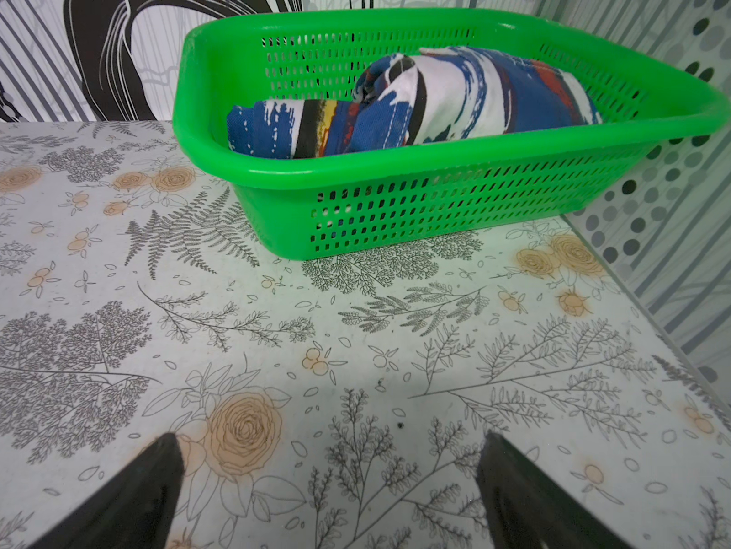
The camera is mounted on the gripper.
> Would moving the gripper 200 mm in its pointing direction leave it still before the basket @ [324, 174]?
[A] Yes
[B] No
B
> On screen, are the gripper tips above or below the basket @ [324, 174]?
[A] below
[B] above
A
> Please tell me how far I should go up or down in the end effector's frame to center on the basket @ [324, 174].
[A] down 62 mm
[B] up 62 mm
B
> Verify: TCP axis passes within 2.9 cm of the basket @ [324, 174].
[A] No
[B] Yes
A
